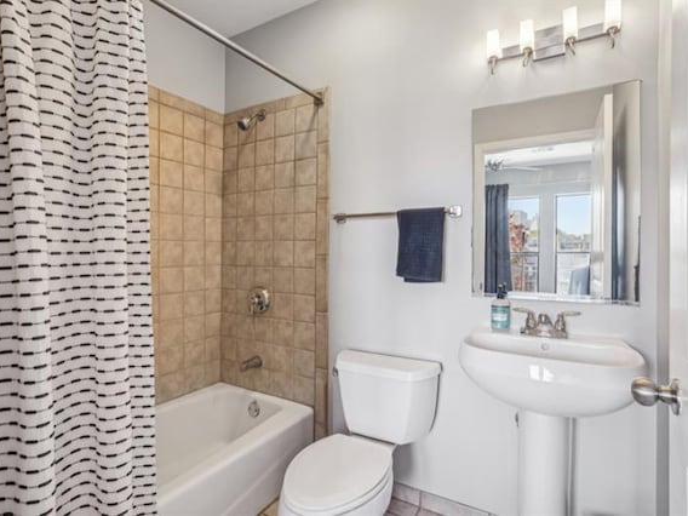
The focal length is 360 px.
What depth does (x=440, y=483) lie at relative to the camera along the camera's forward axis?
169cm

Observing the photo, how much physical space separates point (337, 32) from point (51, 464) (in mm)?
2125

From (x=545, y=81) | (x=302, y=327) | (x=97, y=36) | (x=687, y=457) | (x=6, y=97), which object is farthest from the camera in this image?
(x=302, y=327)

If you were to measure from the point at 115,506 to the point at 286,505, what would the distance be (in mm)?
556

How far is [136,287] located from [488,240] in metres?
1.35

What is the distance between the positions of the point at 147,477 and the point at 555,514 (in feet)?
4.50

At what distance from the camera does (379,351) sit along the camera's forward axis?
5.97 feet

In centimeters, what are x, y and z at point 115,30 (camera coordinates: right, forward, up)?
(-60, 95, 59)

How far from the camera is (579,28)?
141 centimetres

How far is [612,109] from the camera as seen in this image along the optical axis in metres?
1.38

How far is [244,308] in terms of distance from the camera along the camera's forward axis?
2265mm

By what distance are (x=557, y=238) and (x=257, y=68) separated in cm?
195

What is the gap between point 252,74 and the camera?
2.27 meters

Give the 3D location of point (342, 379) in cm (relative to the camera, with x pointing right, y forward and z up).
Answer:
(-1, 174, -58)

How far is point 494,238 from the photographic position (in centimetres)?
158

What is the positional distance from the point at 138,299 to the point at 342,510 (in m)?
0.94

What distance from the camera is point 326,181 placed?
198 cm

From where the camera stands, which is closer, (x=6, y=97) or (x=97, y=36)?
(x=6, y=97)

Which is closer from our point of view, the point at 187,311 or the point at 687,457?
the point at 687,457

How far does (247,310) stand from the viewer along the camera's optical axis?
7.38 feet

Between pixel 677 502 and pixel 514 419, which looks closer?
pixel 677 502

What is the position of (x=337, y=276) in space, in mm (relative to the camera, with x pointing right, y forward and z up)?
(-36, 1958, -102)

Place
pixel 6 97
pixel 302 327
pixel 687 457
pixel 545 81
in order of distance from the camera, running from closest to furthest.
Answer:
pixel 687 457 < pixel 6 97 < pixel 545 81 < pixel 302 327
